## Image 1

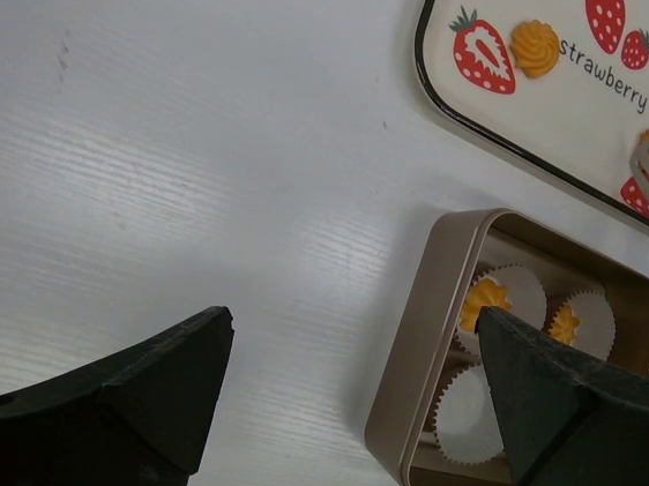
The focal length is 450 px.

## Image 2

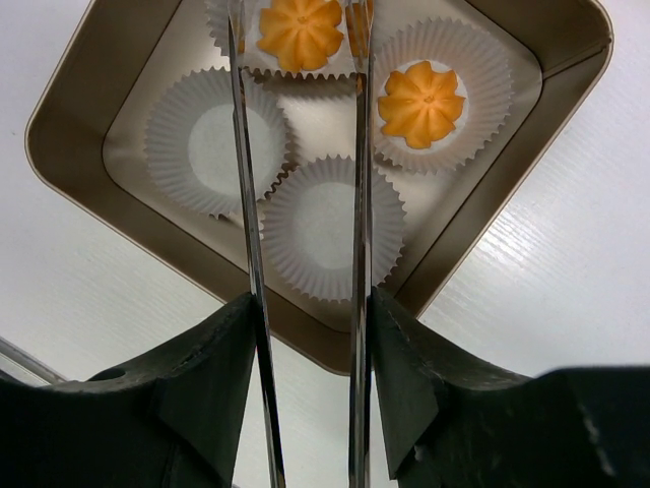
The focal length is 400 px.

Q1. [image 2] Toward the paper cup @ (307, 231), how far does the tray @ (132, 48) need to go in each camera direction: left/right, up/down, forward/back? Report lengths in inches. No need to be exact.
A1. Right 3 inches; down 4 inches; forward 1 inch.

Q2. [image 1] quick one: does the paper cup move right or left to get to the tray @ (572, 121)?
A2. Right.

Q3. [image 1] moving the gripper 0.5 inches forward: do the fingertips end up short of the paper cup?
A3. Yep.

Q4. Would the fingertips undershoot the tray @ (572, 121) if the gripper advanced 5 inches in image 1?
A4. Yep.

